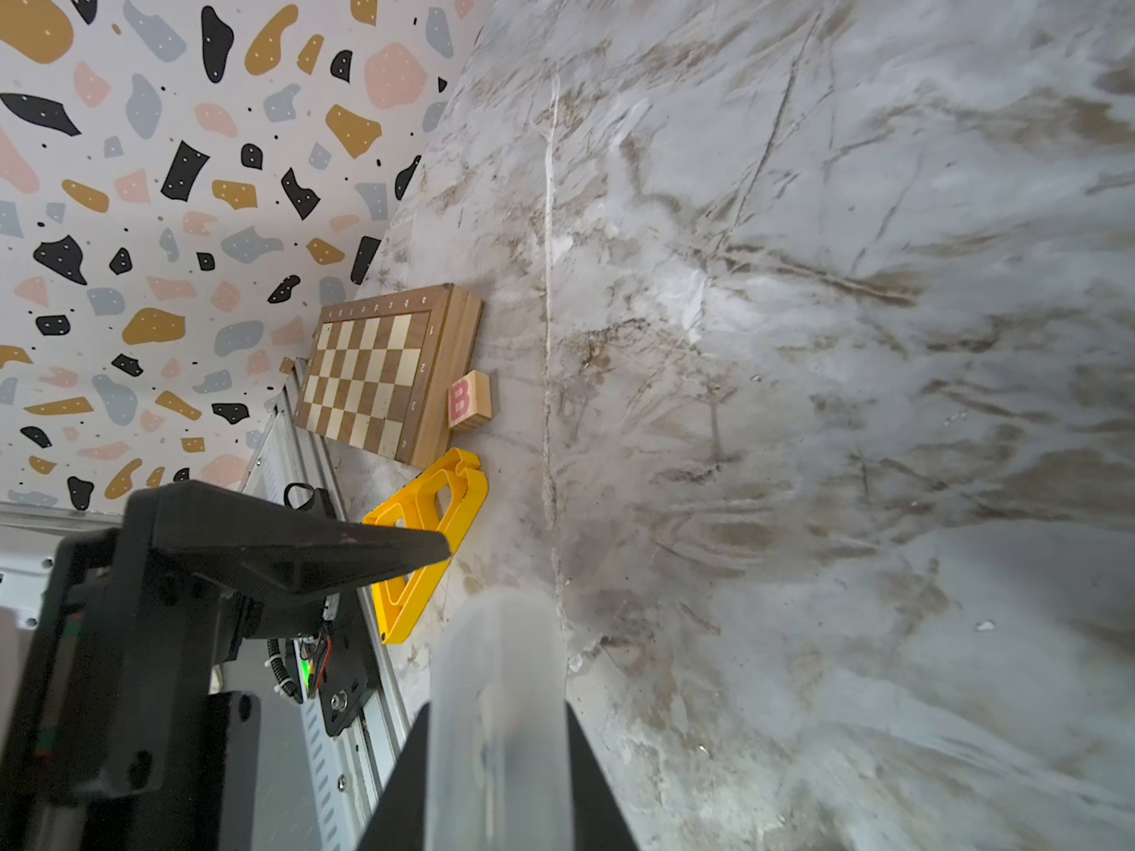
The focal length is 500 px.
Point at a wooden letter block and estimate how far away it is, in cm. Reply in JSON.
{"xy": [470, 399], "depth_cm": 32.6}
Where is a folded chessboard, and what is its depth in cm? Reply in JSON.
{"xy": [379, 371], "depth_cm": 39.7}
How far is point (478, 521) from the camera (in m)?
0.319
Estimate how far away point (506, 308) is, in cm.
34.2
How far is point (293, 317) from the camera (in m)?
0.604
